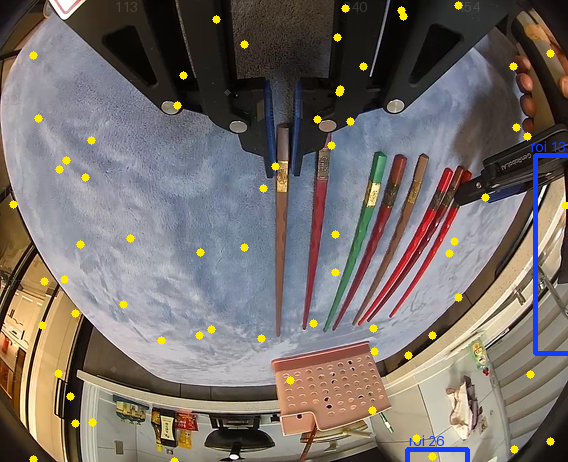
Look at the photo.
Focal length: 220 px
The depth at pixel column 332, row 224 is 15.8 cm.
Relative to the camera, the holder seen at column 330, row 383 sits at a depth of 28.3 cm.
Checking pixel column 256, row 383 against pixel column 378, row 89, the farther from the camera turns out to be pixel column 256, row 383.
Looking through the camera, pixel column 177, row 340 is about 24.1 cm away.
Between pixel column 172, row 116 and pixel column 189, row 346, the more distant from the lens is pixel column 189, row 346.
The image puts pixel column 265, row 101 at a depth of 6.4 cm.
